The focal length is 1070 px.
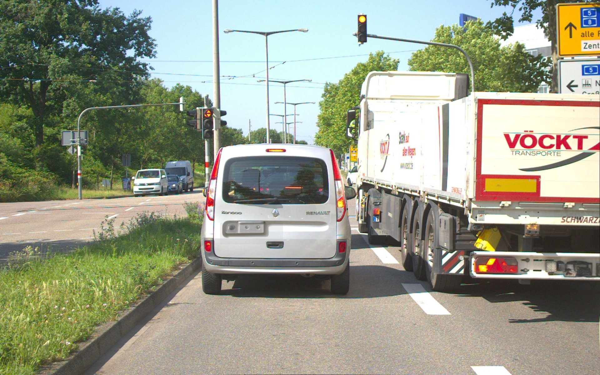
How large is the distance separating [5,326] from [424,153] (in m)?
7.25

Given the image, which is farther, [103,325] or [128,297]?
[128,297]

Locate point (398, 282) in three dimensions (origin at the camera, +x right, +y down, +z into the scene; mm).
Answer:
(1343, 1305, 14303)

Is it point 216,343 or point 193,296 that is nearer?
point 216,343

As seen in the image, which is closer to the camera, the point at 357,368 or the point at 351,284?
the point at 357,368

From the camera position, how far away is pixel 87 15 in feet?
256

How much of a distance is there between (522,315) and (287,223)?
2796 mm

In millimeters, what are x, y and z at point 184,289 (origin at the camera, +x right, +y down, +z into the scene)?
(-1400, 1299, 13206)

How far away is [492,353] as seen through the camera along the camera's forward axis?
9.55 metres

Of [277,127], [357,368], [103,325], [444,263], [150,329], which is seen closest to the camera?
[357,368]

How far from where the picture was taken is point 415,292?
42.7 feet

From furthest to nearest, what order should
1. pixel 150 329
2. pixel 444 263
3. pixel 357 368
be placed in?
pixel 444 263
pixel 150 329
pixel 357 368

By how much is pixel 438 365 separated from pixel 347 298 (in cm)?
427

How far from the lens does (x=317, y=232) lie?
12195mm

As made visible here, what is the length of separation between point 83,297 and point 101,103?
6677 cm

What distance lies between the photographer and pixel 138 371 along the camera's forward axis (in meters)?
7.94

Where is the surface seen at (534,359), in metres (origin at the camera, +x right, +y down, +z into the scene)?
(1.90, 1.40, 8.61)

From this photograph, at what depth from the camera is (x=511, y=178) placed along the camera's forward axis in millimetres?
10221

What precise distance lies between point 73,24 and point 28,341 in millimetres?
71210

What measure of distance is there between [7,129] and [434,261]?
6247 centimetres

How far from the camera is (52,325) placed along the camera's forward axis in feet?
28.2

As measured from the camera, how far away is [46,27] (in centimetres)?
7464

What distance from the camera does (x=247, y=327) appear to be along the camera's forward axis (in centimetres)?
1016
